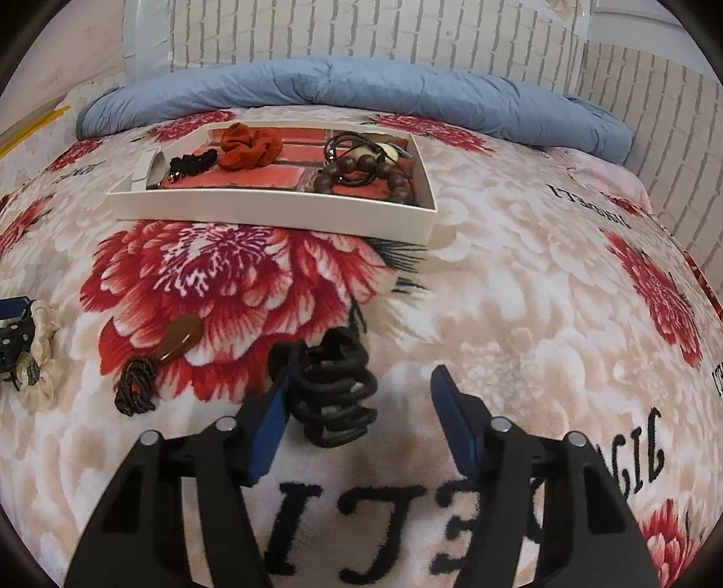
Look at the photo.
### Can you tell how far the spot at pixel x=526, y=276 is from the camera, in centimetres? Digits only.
20.3

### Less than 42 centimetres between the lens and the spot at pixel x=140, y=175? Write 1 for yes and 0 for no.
1

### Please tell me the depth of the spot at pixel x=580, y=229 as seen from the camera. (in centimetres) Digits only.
29.8

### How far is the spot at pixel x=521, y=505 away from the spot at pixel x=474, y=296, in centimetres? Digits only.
15.8

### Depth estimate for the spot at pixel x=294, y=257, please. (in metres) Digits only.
0.195

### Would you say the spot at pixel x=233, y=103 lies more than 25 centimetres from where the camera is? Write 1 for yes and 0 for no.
1

